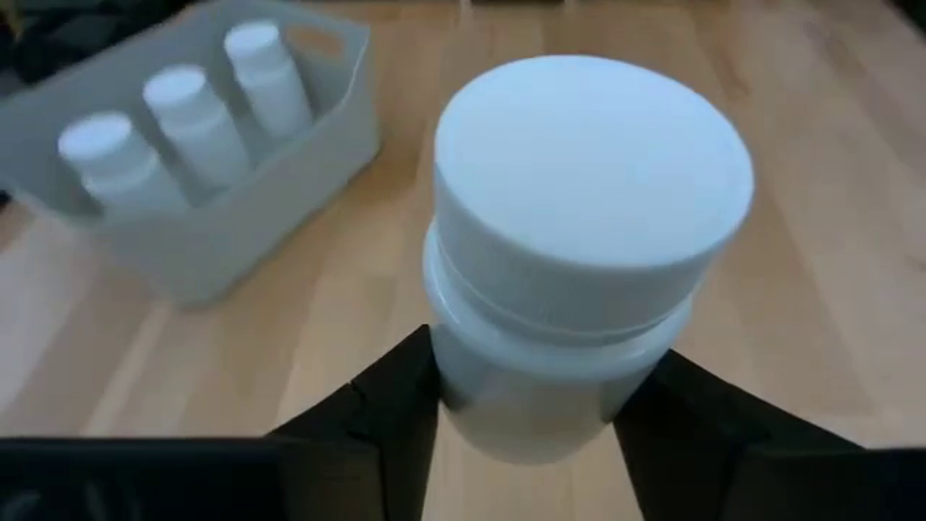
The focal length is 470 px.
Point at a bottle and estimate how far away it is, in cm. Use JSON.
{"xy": [255, 49], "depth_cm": 29.6}
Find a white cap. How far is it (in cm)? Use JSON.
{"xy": [593, 167], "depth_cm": 5.0}
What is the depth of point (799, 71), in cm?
37.8
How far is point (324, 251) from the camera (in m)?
0.286
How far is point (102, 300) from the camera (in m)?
0.271
